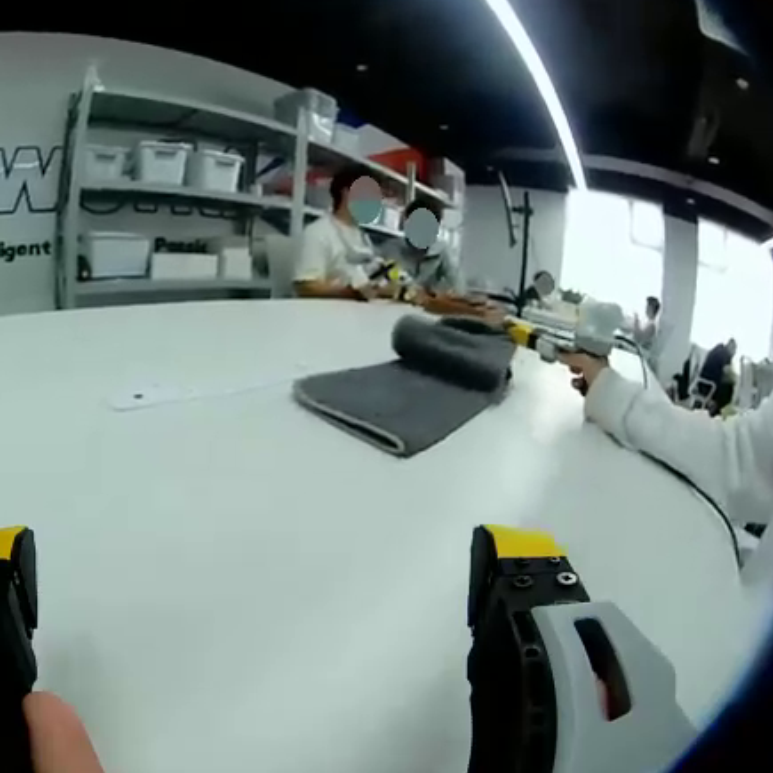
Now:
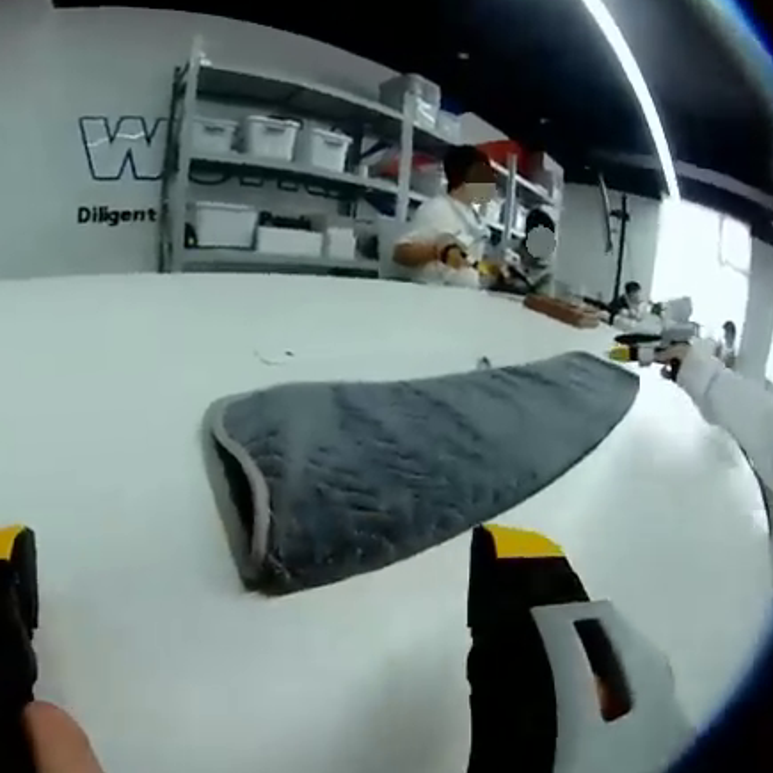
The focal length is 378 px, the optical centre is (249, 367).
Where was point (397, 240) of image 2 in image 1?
[289, 259]
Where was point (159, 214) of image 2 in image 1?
[53, 246]
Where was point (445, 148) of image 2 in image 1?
[340, 162]
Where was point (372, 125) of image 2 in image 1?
[266, 143]
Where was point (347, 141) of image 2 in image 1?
[239, 161]
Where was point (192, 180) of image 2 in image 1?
[86, 210]
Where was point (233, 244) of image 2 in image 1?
[127, 273]
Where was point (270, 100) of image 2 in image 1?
[163, 123]
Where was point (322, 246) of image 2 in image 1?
[217, 268]
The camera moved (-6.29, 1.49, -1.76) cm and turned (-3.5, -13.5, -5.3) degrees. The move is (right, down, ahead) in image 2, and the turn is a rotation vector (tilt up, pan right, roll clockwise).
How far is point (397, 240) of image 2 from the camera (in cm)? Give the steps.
In image 1: (289, 259)
Lens distortion: too large to triangulate
Depth ≈ 155.1 cm
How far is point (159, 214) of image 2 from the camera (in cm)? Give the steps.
In image 1: (53, 246)
Lens distortion: too large to triangulate
Depth ≈ 235.2 cm
